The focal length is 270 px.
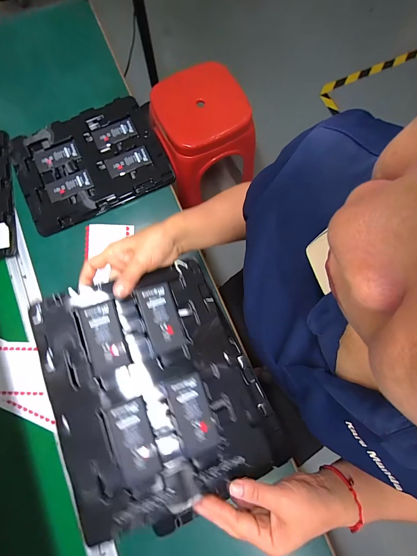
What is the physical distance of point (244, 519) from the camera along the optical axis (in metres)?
0.287

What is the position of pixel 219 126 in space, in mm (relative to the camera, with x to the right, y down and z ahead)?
(39, -527, 937)

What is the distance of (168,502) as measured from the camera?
29.6 cm

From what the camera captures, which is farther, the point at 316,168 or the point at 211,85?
the point at 211,85

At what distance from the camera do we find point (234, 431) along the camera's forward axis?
324 millimetres

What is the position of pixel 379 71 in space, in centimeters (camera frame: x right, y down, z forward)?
(90.3, -109.0, 141.6)

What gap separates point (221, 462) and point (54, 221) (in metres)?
0.481

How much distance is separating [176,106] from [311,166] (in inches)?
32.15

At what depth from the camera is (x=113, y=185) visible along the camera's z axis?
528 mm

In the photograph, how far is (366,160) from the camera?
211 mm

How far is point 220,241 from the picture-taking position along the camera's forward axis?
43.3 cm

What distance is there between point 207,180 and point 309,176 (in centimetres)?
113.6

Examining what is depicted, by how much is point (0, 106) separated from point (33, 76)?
0.396 feet

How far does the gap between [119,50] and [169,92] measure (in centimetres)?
32.9

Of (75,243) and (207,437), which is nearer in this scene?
(207,437)

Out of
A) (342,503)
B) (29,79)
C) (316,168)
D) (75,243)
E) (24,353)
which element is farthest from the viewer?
(29,79)

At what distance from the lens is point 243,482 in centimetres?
29.4

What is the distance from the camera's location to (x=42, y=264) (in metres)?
0.508

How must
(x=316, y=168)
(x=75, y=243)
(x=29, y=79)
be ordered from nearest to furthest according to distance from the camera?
(x=316, y=168)
(x=75, y=243)
(x=29, y=79)

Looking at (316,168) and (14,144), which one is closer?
(316,168)

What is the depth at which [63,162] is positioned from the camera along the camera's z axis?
0.537m

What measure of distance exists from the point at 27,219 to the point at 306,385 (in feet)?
1.804

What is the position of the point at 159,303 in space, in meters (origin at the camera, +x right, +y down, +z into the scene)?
(-0.065, 0.034, 0.355)
